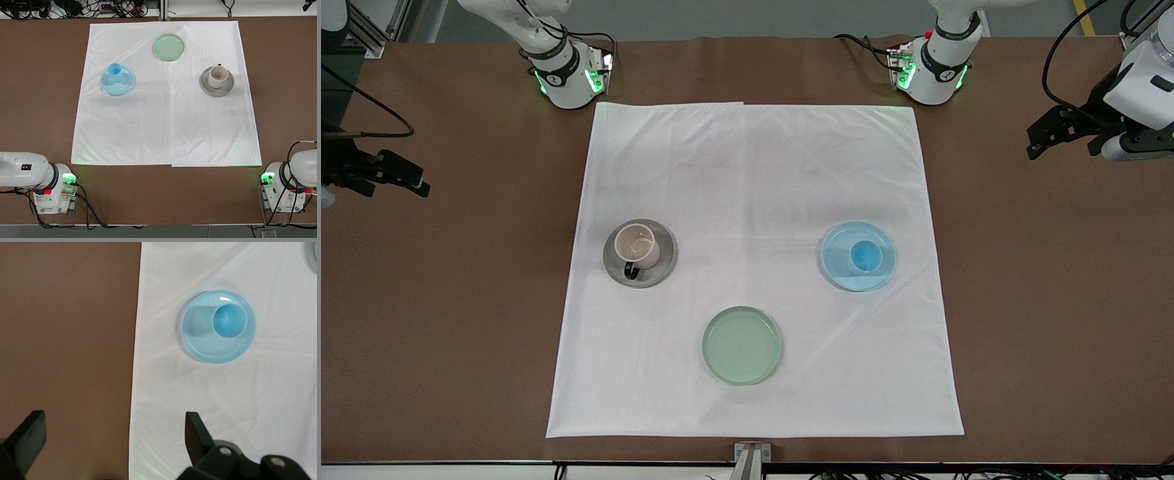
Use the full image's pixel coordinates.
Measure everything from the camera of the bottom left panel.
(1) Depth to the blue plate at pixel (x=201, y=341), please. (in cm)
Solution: 60.6
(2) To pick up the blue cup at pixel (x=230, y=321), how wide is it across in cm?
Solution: 8.5
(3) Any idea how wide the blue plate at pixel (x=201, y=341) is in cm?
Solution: 18.9
